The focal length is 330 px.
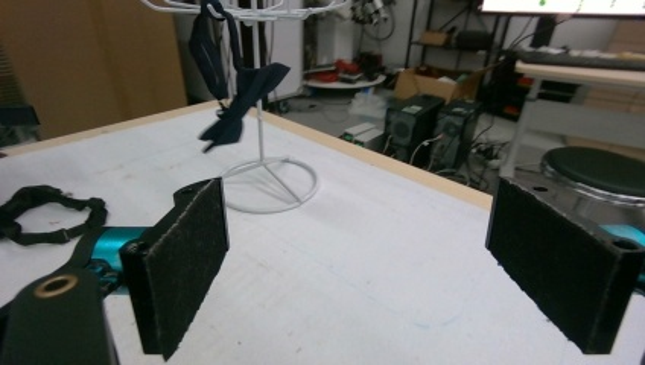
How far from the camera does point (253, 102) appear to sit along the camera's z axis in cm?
31.8

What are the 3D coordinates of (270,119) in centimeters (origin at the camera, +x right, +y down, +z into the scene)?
(-11.1, -13.1, 69.7)

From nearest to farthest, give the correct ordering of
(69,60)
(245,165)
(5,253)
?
(5,253)
(245,165)
(69,60)

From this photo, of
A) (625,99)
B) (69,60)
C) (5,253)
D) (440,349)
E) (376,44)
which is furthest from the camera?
(376,44)

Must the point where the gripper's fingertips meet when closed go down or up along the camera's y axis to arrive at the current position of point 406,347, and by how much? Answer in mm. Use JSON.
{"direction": "down", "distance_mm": 116}

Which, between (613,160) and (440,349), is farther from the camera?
(613,160)

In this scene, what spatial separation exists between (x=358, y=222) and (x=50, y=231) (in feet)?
1.08

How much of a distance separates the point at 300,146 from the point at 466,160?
5.249ft

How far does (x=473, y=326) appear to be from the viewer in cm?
26.1

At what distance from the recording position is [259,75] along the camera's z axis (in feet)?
0.94

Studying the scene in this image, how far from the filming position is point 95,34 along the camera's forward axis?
1650 mm

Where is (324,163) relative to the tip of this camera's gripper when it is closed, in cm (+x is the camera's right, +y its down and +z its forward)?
(-0.6, -3.4, 38.1)

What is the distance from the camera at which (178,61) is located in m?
1.98

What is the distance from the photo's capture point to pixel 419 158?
69.88 inches

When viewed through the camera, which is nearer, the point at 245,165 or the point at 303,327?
the point at 303,327

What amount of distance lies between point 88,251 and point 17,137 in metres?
2.41

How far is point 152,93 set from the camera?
76.94 inches

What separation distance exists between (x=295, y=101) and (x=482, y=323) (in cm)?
280.9

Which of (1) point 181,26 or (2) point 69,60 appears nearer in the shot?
(2) point 69,60

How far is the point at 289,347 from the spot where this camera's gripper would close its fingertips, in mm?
177

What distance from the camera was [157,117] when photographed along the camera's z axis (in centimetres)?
69.8

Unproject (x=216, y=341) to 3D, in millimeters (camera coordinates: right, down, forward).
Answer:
(-79, 119, 245)

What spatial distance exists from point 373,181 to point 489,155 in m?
1.77

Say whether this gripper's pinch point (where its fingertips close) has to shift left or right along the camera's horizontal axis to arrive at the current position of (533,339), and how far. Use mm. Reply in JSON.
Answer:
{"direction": "right", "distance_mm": 152}

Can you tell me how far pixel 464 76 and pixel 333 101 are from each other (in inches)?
42.63

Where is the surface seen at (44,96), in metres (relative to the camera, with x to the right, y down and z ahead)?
(-1.367, -0.419, 1.613)

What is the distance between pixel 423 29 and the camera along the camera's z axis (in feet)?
10.04
